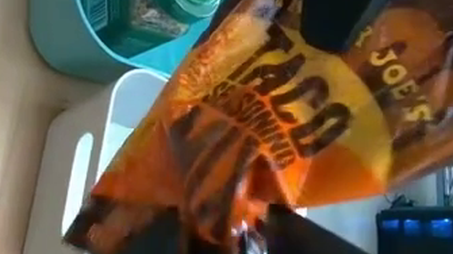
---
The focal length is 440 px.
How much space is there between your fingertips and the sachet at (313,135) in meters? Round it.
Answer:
0.03
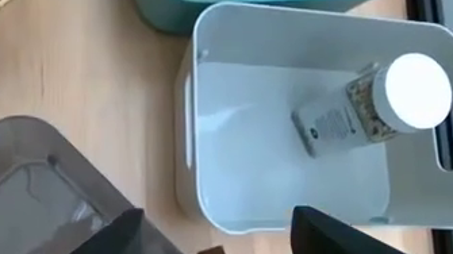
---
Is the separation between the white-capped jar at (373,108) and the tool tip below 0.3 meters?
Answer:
yes
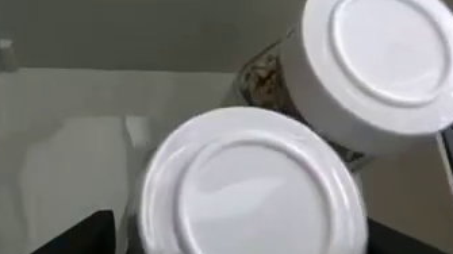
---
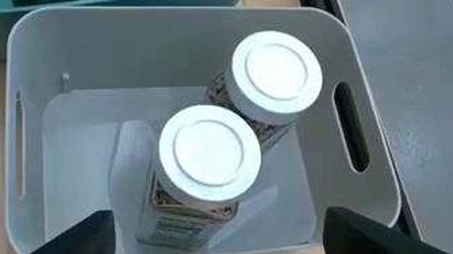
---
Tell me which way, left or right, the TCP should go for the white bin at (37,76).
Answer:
left
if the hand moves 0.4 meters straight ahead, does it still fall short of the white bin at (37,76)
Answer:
no
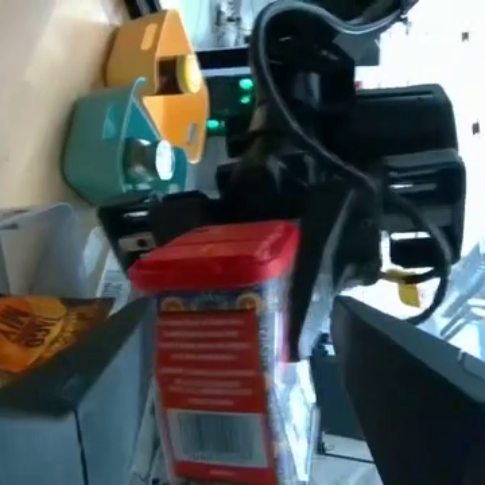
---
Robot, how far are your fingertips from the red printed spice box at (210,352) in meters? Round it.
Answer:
0.02
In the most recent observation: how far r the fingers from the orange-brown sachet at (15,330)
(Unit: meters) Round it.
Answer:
0.28
